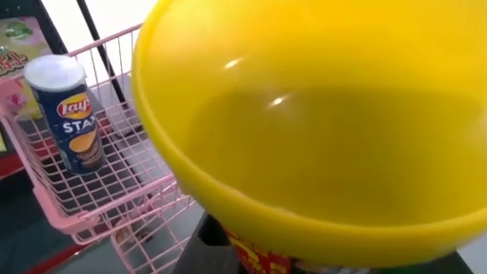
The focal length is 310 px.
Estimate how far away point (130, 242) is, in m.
0.963
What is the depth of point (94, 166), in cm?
54.0
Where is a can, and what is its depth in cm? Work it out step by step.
Pixel: (55, 74)
Edges: (47, 123), (91, 103)
Size in the image = sqrt((91 - 47)^2 + (123 - 103)^2) = 48 px
Real size ≈ 6.4 cm
Distance = focal length * real size / size in the image = 310 * 6.4 / 48 = 41.3 cm
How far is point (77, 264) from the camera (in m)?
0.946
